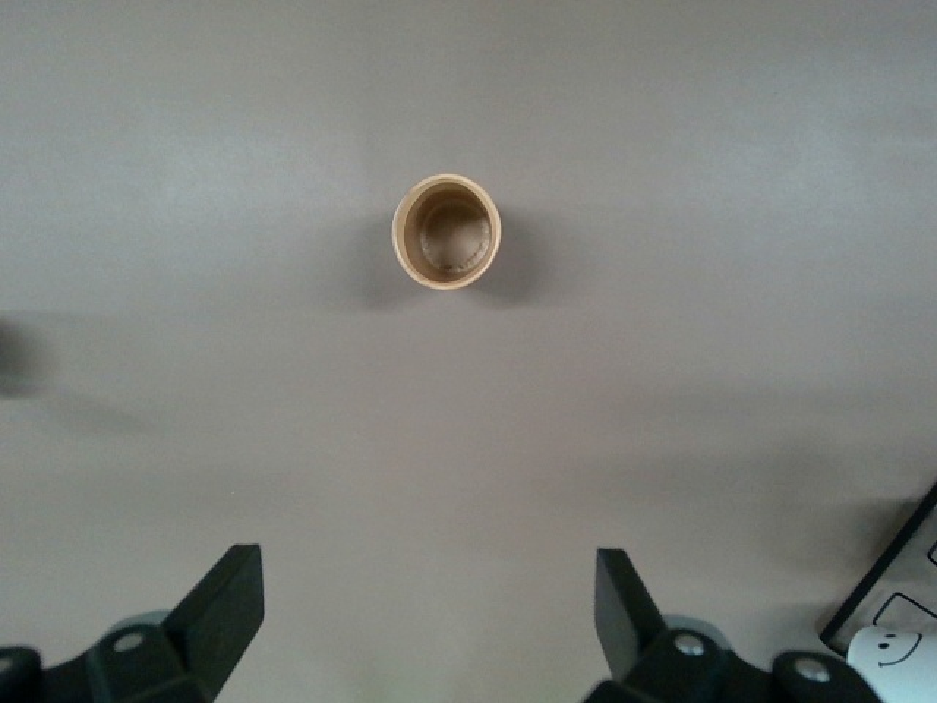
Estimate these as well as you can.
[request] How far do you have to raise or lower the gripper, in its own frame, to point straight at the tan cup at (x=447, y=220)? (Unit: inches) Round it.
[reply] 6 inches up
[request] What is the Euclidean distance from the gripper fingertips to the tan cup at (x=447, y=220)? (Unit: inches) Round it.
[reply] about 16 inches
